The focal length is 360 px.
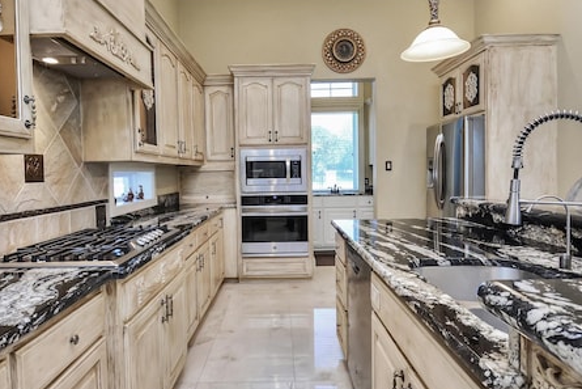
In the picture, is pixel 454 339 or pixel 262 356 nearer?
pixel 454 339

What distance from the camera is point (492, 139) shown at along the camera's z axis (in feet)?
11.1

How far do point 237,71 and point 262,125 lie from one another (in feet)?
2.15

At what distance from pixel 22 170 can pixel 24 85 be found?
2.01 feet

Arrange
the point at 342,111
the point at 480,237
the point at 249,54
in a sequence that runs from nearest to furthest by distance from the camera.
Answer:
1. the point at 480,237
2. the point at 249,54
3. the point at 342,111

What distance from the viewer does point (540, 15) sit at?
3.52 metres

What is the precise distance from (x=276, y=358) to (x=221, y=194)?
229 cm

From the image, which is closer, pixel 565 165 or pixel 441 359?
pixel 441 359

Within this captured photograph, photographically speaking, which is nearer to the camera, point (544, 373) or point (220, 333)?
point (544, 373)

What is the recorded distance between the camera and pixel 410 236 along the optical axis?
194 centimetres

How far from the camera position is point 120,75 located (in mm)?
1849

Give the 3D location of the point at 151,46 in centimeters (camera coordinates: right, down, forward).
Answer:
(-93, -98, 231)

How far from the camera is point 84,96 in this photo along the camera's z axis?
2.10m

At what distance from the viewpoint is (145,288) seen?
164cm

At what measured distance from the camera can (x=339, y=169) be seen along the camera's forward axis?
21.4ft

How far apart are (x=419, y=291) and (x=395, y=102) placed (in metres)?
3.91

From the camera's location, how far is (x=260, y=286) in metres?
4.05

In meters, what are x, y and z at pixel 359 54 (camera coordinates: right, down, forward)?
(0.84, -1.76, 4.55)

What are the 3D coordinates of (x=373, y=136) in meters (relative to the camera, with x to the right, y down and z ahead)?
(1.04, -0.74, 4.68)

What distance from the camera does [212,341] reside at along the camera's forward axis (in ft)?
8.98

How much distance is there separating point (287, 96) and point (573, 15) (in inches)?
104

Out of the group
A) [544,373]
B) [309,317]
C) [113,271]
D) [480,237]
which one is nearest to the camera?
[544,373]

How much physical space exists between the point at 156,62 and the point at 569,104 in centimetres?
353
